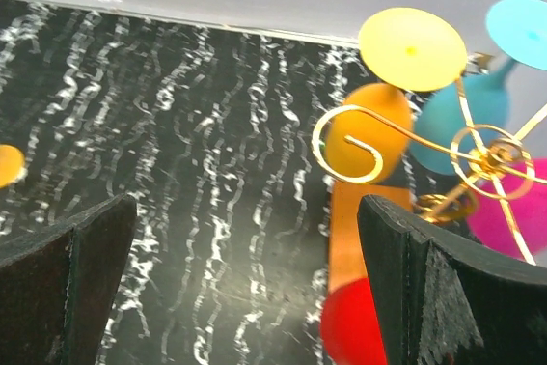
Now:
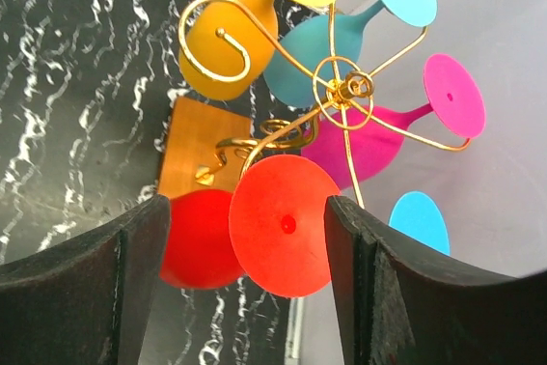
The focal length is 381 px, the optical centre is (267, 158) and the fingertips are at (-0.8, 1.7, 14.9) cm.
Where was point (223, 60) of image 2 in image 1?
[356, 161]
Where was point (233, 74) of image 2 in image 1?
[367, 172]
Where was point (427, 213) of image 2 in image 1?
out of view
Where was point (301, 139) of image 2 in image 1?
[461, 211]
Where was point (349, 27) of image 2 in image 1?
[486, 86]
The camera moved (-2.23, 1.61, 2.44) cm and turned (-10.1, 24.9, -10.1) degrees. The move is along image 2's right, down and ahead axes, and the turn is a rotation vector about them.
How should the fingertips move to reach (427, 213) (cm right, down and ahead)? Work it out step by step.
Match in image 1: out of view, so can't triangulate
Depth ≈ 27.6 cm
Right of the camera ≈ 11.7 cm
Down from the camera ≈ 4.1 cm
Offset = (right, down, depth) - fingertips = (11.7, 4.1, 27.6) - (-0.8, 1.7, 14.9) = (12.5, 2.4, 12.7) cm
Between the fingers? no
